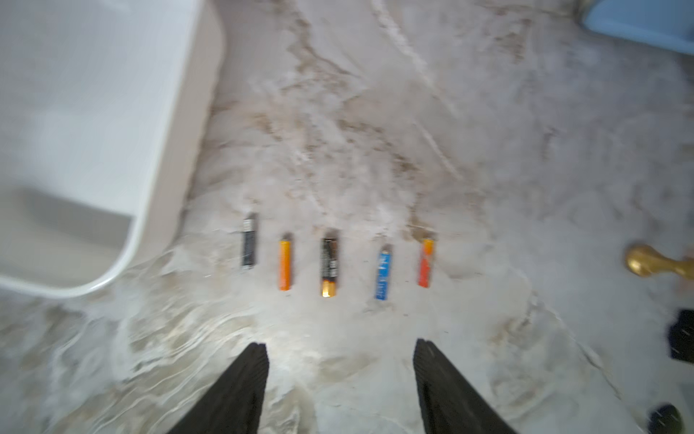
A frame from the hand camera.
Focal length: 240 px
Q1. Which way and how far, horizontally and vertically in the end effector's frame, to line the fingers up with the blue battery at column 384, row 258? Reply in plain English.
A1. Aligning the claw with the blue battery at column 384, row 258 in the gripper's frame takes 3.7 centimetres right and 4.4 centimetres down.

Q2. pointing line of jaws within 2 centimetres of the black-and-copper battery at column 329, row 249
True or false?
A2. false

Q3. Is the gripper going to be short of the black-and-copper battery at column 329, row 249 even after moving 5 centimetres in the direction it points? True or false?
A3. true

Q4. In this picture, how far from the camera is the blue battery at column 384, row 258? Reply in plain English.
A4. Along the camera's viewing axis, the blue battery at column 384, row 258 is 22.3 centimetres out.

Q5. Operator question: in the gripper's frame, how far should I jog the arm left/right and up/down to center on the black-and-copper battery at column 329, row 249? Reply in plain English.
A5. Aligning the claw with the black-and-copper battery at column 329, row 249 in the gripper's frame takes 1.3 centimetres left and 3.4 centimetres down.

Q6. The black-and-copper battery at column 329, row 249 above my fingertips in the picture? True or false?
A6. True.

